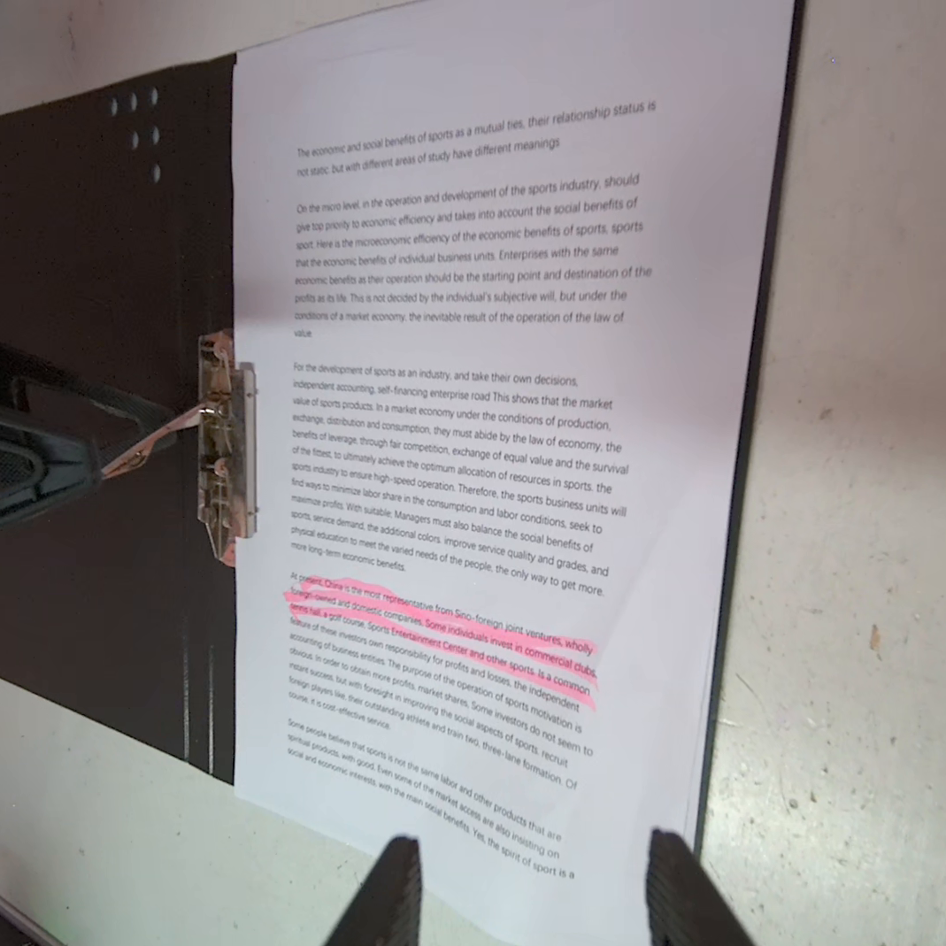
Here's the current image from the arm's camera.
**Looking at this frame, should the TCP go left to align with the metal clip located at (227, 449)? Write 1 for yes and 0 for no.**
1

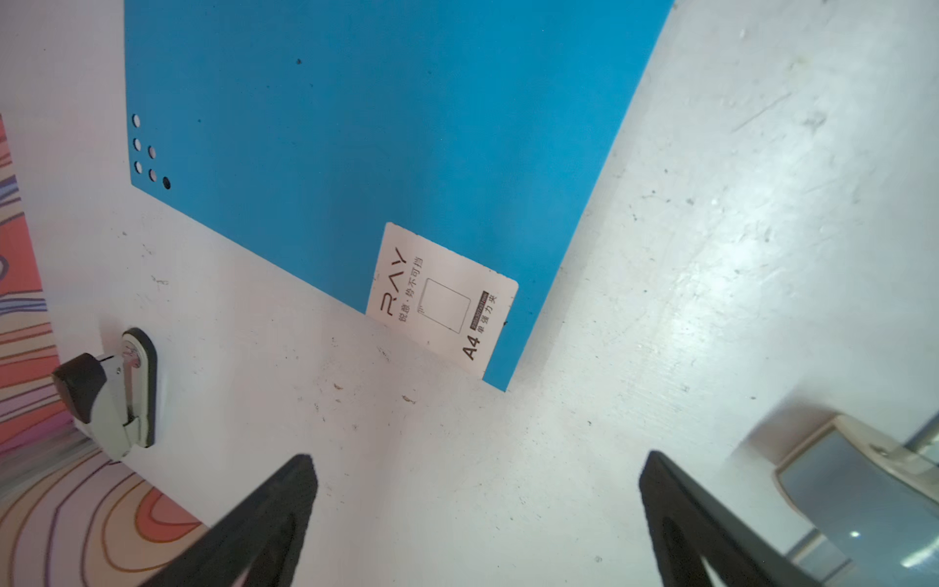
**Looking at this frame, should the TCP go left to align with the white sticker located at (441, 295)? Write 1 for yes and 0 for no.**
1

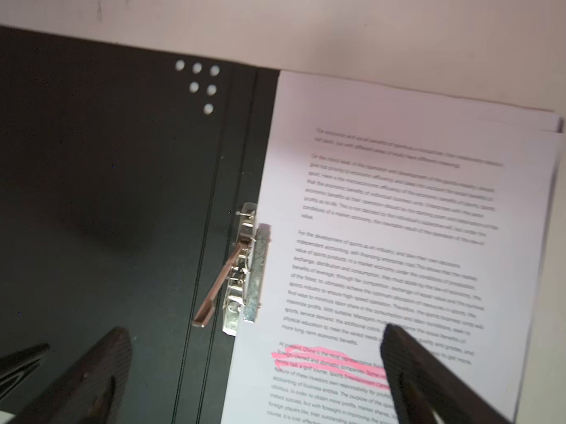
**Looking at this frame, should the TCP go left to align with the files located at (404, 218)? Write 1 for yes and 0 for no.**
0

